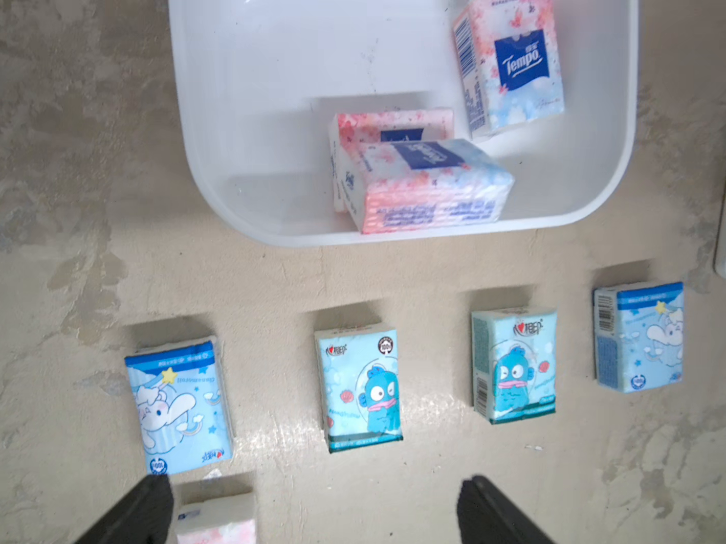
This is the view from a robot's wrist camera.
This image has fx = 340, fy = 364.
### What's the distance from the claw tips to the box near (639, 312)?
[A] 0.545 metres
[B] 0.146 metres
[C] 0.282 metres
[C] 0.282 metres

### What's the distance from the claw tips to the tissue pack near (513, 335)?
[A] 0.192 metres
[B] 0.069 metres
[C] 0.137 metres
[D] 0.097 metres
[A] 0.192 metres

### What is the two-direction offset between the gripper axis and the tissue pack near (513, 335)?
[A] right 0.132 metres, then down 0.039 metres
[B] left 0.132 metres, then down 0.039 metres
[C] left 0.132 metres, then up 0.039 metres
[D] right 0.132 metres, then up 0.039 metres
[A] right 0.132 metres, then down 0.039 metres

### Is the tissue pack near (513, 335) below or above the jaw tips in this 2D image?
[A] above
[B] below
[A] above

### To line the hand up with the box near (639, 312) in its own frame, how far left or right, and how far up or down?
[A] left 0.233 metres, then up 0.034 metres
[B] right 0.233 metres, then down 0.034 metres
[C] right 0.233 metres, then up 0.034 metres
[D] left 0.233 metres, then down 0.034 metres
[B] right 0.233 metres, then down 0.034 metres

